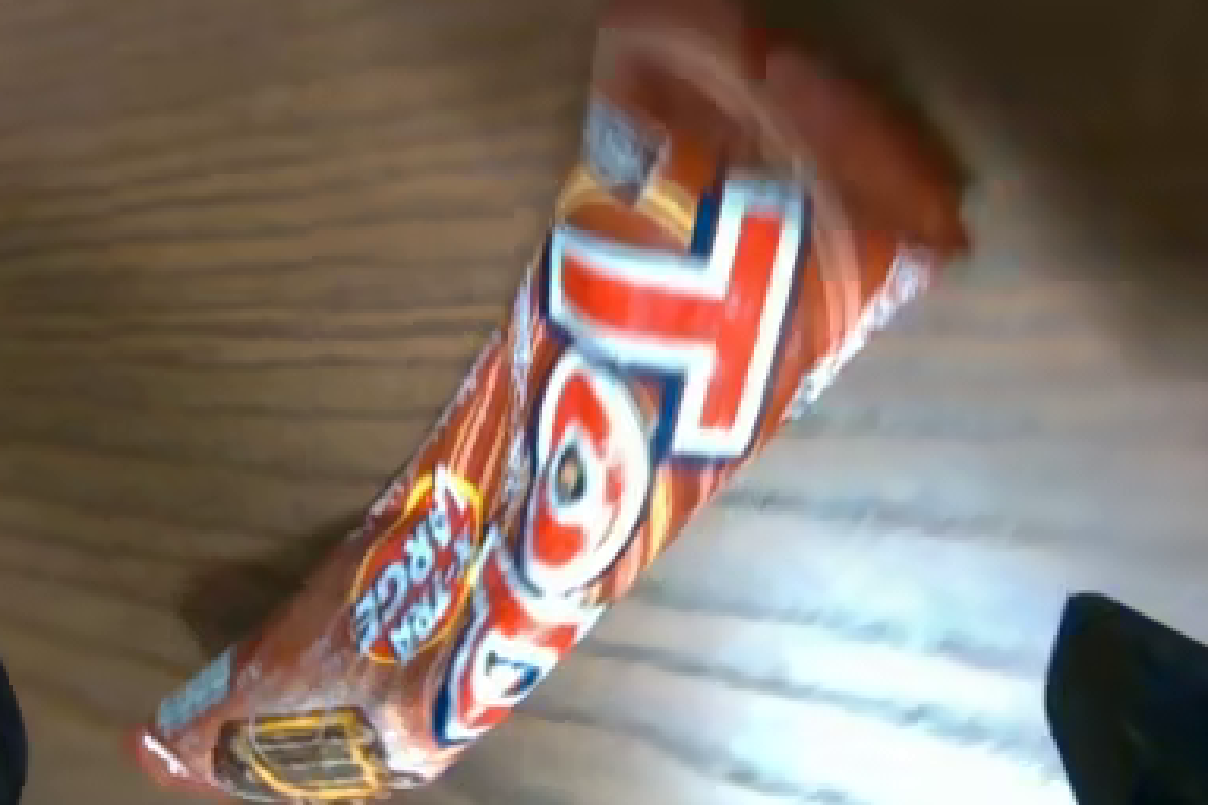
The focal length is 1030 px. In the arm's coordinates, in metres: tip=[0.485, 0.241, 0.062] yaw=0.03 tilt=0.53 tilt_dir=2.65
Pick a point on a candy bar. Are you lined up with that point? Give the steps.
Candy bar: at (578, 503)
Going straight down, the gripper lands at: (647, 570)
Offset right in the image ≈ -0.009 m
Offset up in the image ≈ 0.008 m
Image right, in the arm's axes = (cos(yaw), sin(yaw)) = (cos(0.03), sin(0.03)) = (1.000, 0.030)
Image up, in the arm's axes = (-sin(yaw), cos(yaw)) = (-0.030, 1.000)
Move = offset right × image right + offset up × image up = -0.009 × (1.000, 0.030) + 0.008 × (-0.030, 1.000) = (-0.009, 0.008) m
New position = tip + move = (0.485, 0.241) + (-0.009, 0.008) = (0.476, 0.249) m
Length of the move = √((-0.009)² + 0.008²) = 0.012 m
Lined up (within 0.02 m)? 0.012 < 0.02, so yes
